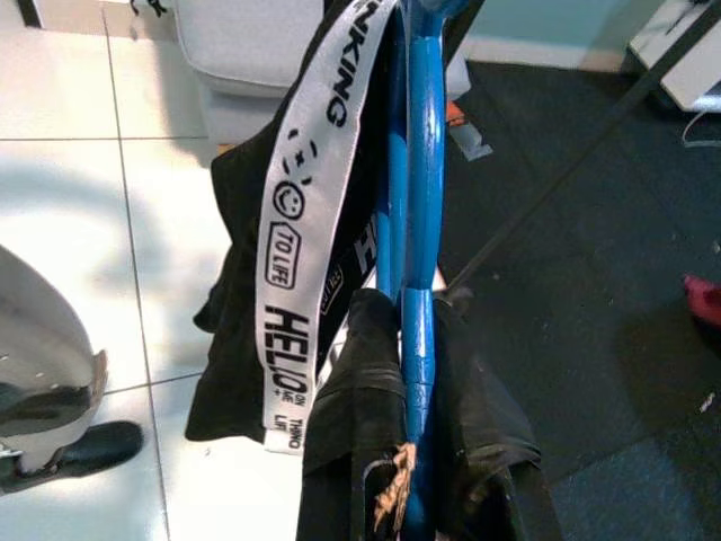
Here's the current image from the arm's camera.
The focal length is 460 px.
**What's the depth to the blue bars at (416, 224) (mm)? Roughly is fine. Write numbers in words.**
seventy-eight millimetres

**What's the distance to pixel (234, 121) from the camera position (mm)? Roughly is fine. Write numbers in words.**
seven hundred seventy-five millimetres

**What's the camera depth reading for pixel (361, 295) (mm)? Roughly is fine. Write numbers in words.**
ninety-six millimetres

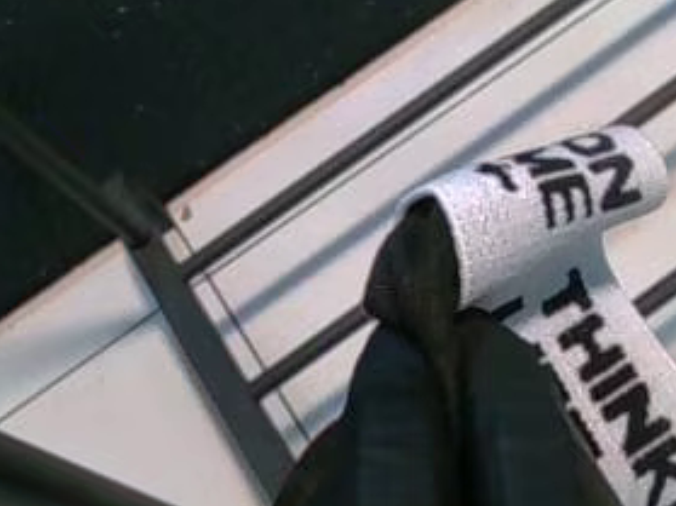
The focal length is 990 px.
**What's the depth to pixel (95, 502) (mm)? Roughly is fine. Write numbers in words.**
two hundred ninety-four millimetres

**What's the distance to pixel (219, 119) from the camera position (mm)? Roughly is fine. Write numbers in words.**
eight hundred fifty-two millimetres

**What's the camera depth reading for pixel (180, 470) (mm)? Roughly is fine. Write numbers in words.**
seven hundred forty-one millimetres

